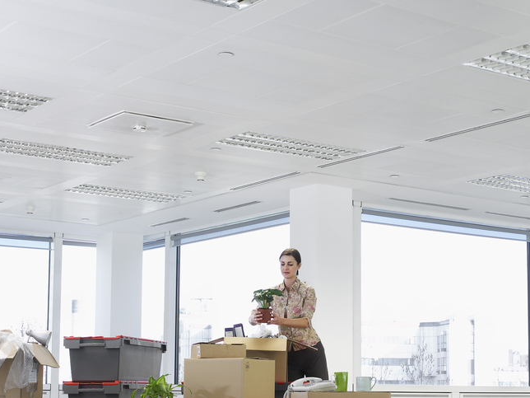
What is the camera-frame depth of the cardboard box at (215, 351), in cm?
538.7
